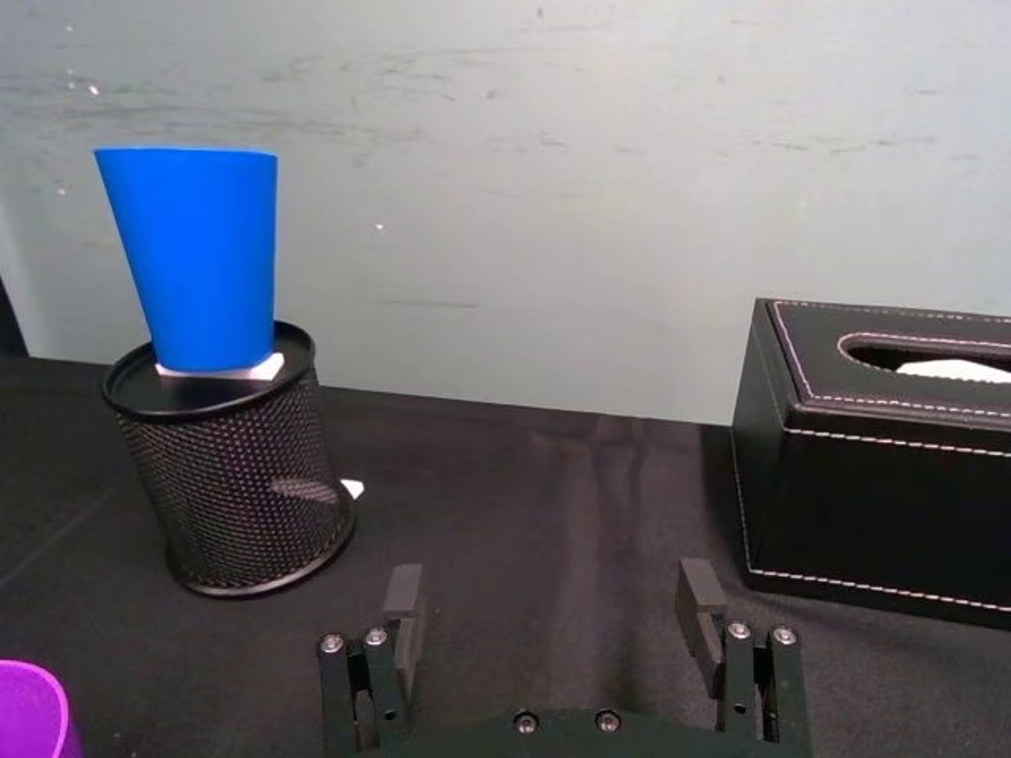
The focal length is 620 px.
closest to cam between the purple cup at [40, 698] and the blue cup at [195, 209]? the purple cup
How far would I have to move to get from the purple cup at [40, 698] to the blue cup at [195, 209] in a straight line? 151 millimeters
How long is the blue cup at [195, 209], as best you can tell? 82 millimeters
